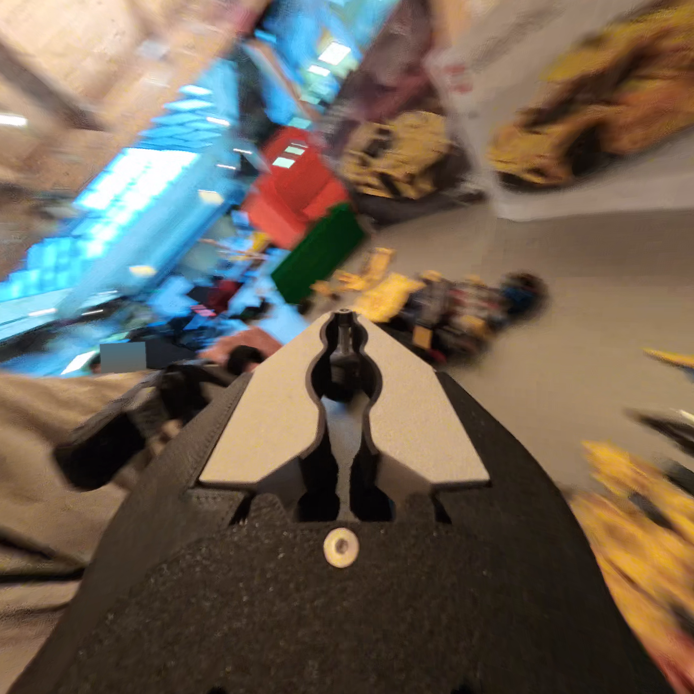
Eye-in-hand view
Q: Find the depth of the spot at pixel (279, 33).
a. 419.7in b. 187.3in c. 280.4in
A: b
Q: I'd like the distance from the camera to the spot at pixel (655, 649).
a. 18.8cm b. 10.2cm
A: b
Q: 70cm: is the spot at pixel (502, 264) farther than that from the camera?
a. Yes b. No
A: b
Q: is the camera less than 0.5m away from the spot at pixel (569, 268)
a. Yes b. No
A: a
